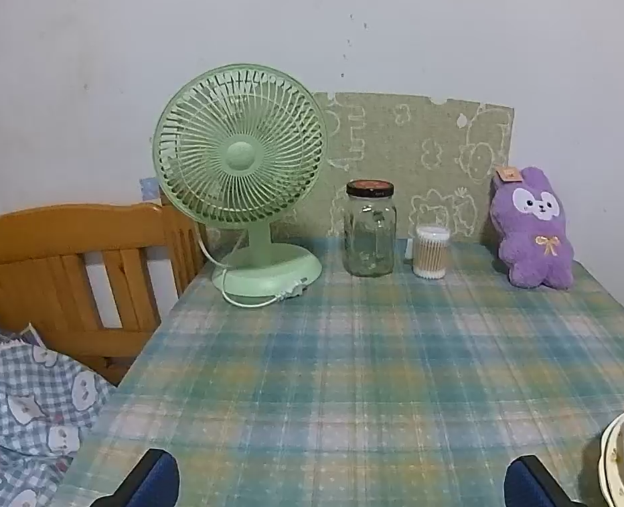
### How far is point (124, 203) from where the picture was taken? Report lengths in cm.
75.3 cm.

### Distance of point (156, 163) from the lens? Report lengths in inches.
18.8 in.

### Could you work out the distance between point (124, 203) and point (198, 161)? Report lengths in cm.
37.0 cm.

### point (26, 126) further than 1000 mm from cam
Nope.

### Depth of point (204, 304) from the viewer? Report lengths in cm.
56.7 cm.

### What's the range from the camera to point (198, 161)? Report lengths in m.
0.467 m.

